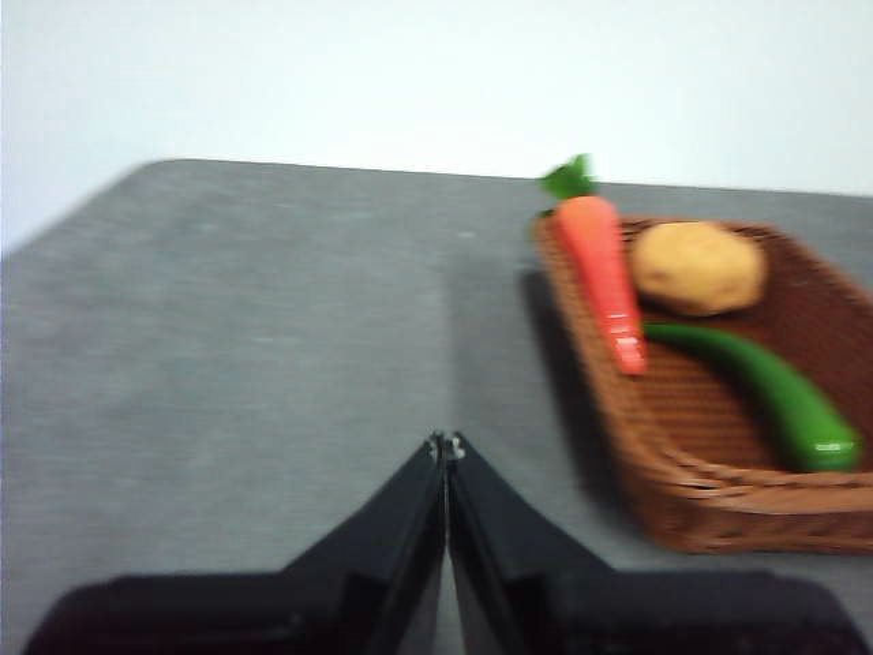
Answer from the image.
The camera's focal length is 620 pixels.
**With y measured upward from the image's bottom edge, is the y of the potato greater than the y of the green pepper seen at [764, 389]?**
yes

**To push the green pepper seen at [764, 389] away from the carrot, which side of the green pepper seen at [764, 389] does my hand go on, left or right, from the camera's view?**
left

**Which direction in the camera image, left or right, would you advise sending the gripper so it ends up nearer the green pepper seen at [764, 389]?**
right

